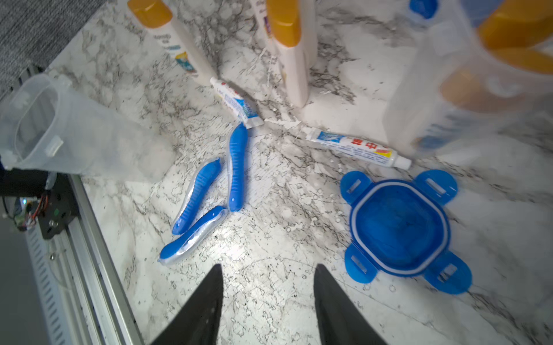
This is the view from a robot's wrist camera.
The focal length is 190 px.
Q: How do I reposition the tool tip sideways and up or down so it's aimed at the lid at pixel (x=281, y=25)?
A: Right 0 inches, then up 4 inches
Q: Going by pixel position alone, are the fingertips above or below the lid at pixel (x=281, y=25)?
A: Below
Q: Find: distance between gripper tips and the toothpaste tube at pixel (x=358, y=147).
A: 6 inches
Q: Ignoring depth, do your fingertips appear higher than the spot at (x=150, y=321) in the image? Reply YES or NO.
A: YES
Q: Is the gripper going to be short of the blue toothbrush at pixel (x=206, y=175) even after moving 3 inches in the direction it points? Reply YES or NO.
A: YES
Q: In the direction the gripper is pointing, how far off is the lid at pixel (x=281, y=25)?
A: 4 inches
